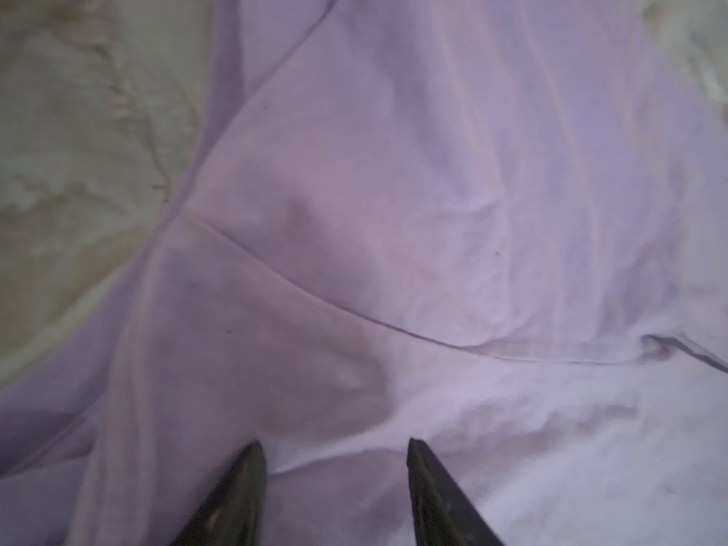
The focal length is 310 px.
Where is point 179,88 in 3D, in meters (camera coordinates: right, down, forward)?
(-0.050, -0.047, 0.080)

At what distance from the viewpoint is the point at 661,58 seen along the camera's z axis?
181mm

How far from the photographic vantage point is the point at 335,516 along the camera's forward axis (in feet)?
0.341

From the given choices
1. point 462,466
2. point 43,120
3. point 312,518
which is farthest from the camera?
point 462,466

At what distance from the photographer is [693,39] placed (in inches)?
7.69

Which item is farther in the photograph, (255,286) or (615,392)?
(615,392)

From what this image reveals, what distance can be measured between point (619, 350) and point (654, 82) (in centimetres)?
13.1

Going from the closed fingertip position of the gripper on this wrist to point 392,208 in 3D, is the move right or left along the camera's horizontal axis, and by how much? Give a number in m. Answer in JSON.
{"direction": "right", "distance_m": 0.020}

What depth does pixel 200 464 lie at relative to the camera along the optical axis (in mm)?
82

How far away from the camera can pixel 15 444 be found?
0.212 feet

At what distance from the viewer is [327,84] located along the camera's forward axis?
97 millimetres

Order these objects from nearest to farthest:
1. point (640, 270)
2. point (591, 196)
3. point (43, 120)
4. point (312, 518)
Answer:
1. point (43, 120)
2. point (312, 518)
3. point (591, 196)
4. point (640, 270)

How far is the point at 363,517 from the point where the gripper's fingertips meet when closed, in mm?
35

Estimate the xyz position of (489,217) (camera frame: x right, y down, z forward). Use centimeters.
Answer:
(4.9, -2.0, 12.8)

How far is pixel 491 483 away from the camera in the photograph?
0.137 meters

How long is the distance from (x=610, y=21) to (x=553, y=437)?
0.184m

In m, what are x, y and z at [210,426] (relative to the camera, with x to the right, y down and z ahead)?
(-0.045, 0.042, 0.084)

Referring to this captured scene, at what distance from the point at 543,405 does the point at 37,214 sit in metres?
0.192

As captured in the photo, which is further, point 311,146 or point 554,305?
point 554,305

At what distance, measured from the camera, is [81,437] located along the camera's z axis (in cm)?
7.0

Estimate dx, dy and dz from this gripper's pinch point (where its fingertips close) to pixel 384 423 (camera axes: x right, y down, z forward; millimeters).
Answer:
(17, -2, 22)

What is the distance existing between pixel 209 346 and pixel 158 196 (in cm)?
4.2

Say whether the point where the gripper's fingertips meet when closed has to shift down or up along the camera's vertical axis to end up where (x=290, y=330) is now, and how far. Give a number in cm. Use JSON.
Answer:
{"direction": "up", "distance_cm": 3.7}

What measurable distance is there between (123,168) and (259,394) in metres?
0.070

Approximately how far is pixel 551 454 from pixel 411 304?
10.6 cm

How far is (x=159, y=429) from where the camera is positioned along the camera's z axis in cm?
7.8

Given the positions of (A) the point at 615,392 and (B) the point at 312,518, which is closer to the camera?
(B) the point at 312,518
